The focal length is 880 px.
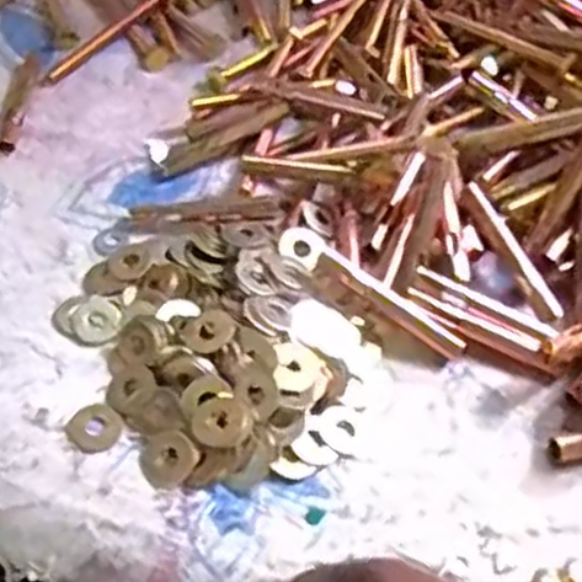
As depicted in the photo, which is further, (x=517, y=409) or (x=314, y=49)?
(x=314, y=49)

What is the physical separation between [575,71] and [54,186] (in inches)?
12.73

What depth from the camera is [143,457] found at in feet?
1.336

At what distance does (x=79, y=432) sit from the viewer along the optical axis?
411 millimetres

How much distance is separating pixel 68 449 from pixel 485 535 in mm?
189

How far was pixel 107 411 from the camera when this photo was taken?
421mm

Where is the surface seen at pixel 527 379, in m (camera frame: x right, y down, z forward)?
(0.115, 0.043, 0.461)

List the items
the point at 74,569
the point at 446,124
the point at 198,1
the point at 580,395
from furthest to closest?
the point at 198,1, the point at 446,124, the point at 580,395, the point at 74,569

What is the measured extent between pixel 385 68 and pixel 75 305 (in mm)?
256

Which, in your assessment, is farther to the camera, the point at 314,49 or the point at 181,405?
the point at 314,49

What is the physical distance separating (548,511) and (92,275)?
248 mm

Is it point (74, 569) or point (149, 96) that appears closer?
point (74, 569)

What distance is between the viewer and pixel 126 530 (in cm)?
38.9

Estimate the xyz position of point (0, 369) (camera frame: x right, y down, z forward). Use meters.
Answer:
(-0.144, 0.040, 0.426)

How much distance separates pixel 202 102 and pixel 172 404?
20.3 centimetres

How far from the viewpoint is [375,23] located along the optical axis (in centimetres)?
59.2

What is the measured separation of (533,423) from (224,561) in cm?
16.5

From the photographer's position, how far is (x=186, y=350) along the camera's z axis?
0.423 metres

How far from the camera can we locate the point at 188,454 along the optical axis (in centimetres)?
40.4

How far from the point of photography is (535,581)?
396 millimetres

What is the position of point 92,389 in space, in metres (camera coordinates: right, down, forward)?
(-0.097, 0.048, 0.428)

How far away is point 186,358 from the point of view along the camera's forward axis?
0.422m

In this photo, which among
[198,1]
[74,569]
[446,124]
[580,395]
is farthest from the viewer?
[198,1]
